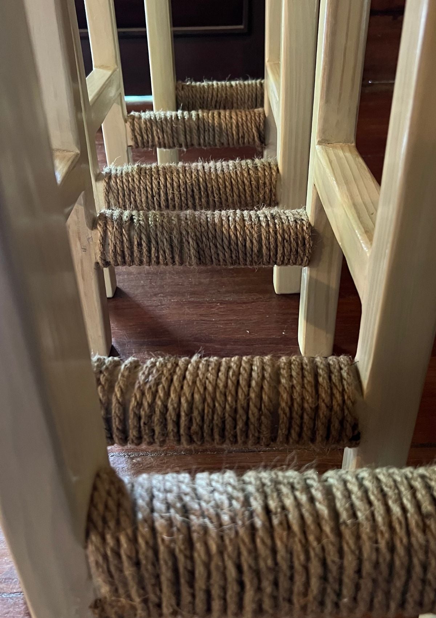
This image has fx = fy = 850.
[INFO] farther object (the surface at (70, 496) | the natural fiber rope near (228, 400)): The natural fiber rope near (228, 400).
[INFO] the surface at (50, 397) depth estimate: 0.763 meters.
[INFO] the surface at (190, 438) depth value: 1.009 meters.
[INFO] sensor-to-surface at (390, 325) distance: 0.951 meters.
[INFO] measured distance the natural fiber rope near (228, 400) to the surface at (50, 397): 0.285 meters.
